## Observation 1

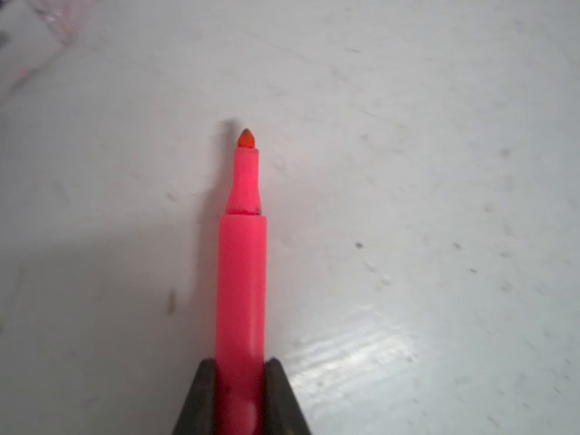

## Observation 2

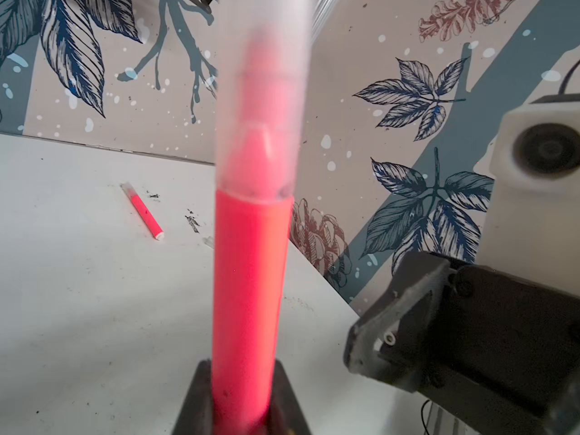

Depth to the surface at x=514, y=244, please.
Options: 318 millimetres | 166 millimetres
166 millimetres

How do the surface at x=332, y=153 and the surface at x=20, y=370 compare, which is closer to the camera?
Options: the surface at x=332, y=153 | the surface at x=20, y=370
the surface at x=20, y=370

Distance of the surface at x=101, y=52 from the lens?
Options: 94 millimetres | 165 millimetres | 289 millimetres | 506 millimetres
506 millimetres

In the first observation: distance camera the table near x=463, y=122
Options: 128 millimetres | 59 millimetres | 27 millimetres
128 millimetres

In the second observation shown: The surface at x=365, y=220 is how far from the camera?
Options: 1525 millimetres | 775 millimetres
775 millimetres

